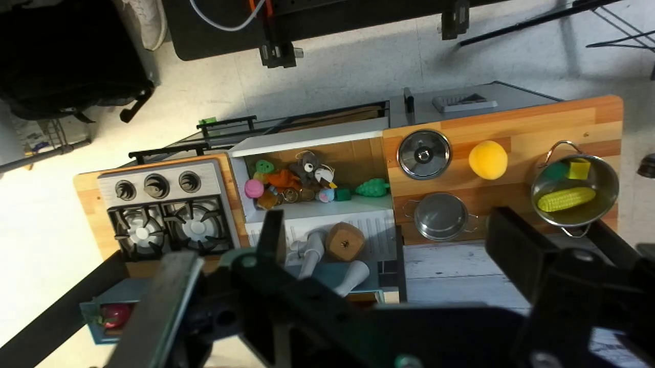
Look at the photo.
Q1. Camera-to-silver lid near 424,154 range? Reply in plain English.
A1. I'd say 73.3 cm.

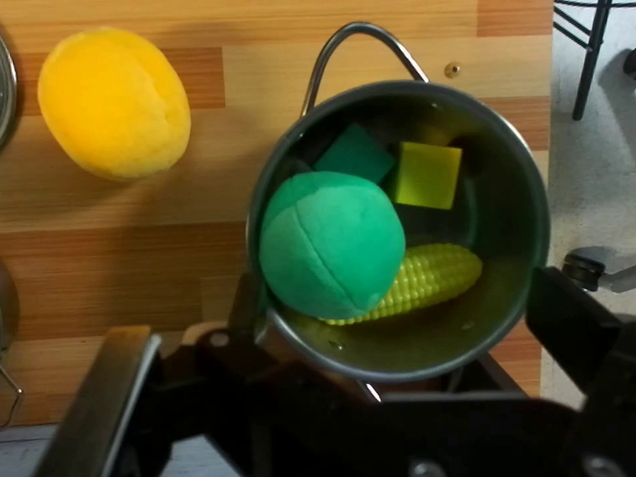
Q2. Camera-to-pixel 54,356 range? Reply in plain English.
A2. I'd say 30.8 cm.

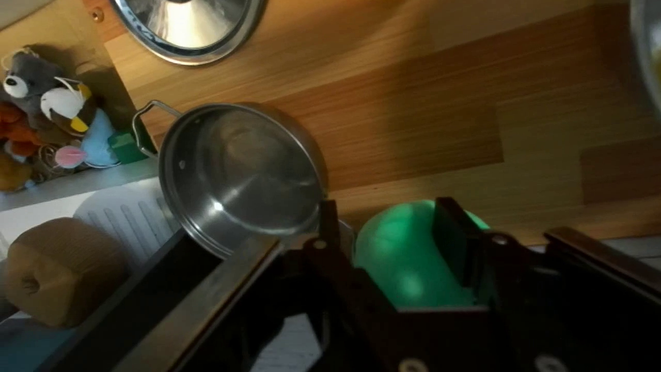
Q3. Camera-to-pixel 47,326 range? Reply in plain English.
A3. I'd say 28.1 cm.

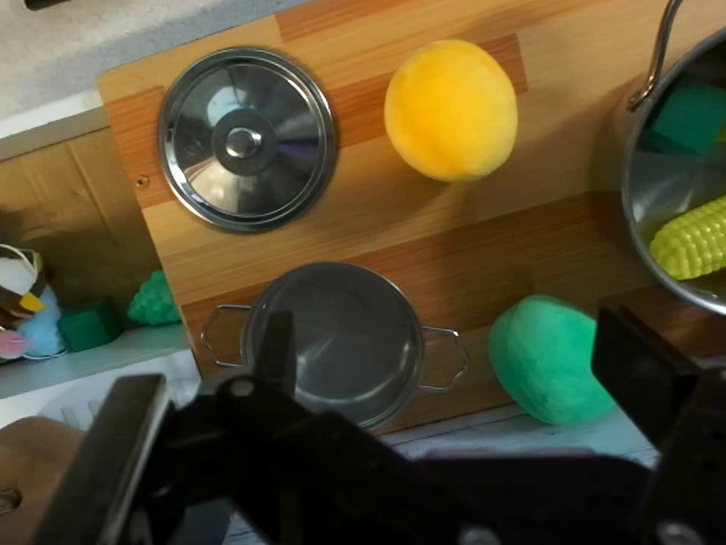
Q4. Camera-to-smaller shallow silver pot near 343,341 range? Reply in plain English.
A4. I'd say 36.1 cm.

